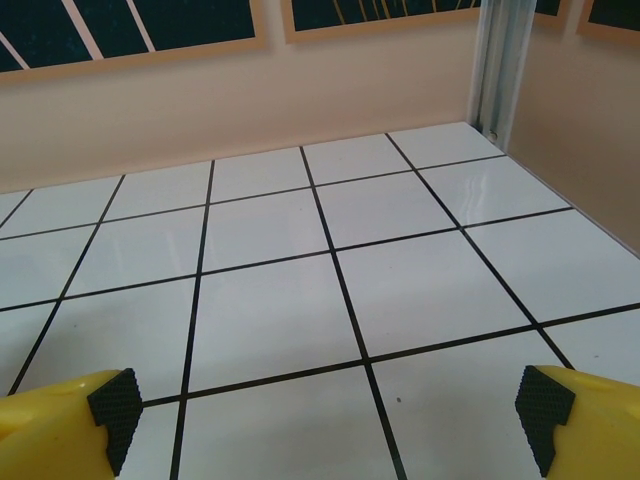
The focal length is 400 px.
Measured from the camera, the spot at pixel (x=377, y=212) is 33 cm away.
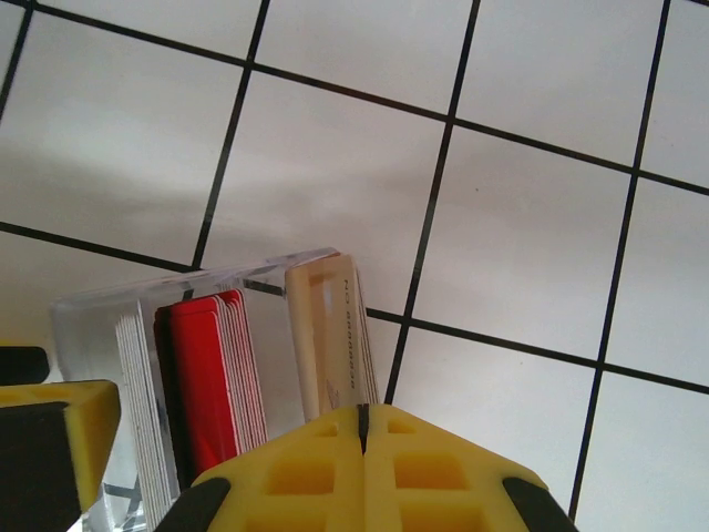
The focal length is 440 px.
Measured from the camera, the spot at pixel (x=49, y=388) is 13 cm away.
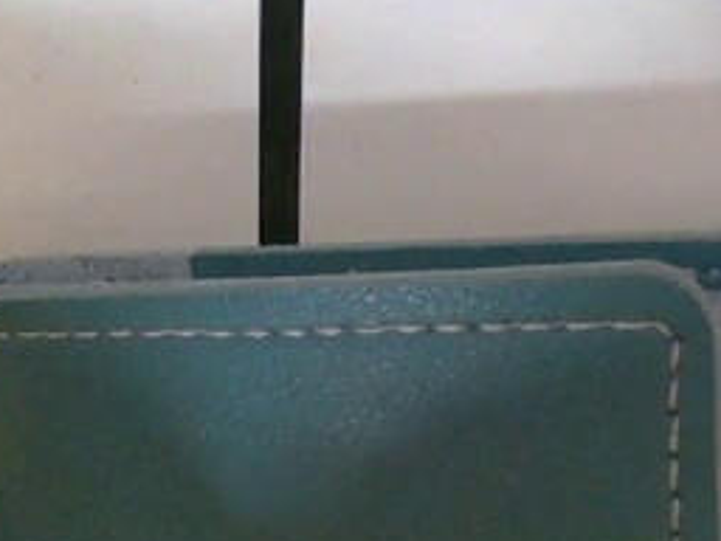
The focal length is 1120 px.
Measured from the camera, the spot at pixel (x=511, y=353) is 7 cm away.
